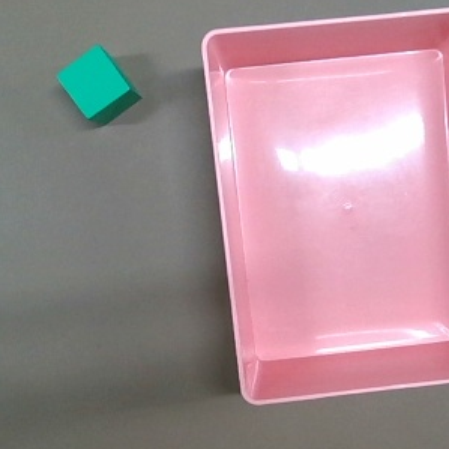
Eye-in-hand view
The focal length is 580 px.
<question>Swinging the camera to the right, is the green cube at <95, 83> lost from view earlier or later than the middle of the current shot?
(A) later (B) earlier</question>
<answer>B</answer>
<question>Hit the green cube at <95, 83> from its right side, as seen in the image: would it move toward the picture's middle?
(A) yes (B) no</question>
<answer>B</answer>
<question>Swinging the camera right or left: which one points it more away from the pink tray at <355, 125>?
(A) left (B) right</question>
<answer>A</answer>
